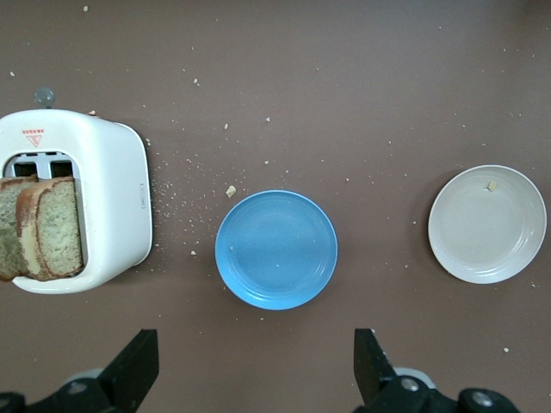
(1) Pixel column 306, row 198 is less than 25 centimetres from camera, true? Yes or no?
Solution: no
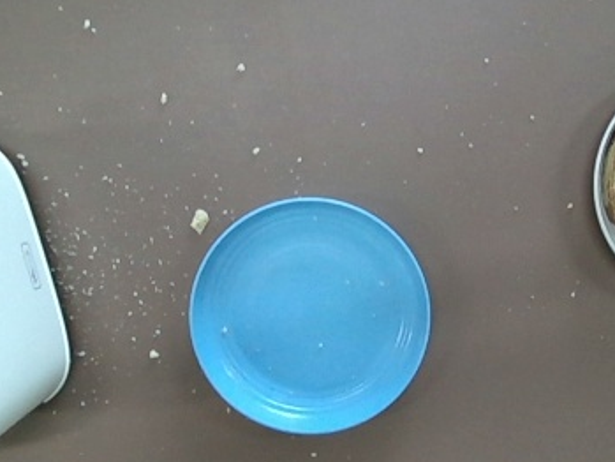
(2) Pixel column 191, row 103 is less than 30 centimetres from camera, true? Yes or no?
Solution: no
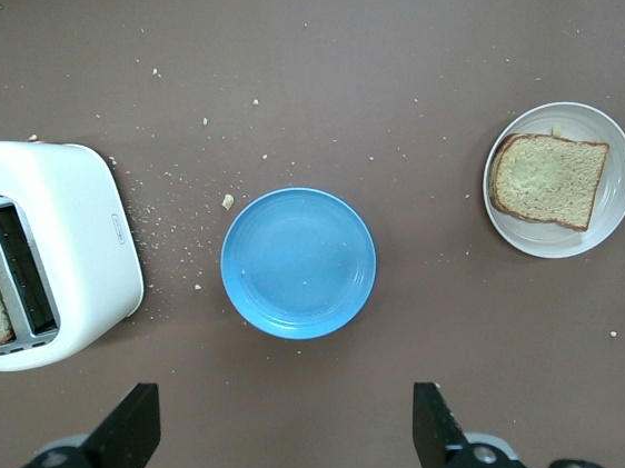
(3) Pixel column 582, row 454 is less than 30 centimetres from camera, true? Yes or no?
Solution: no
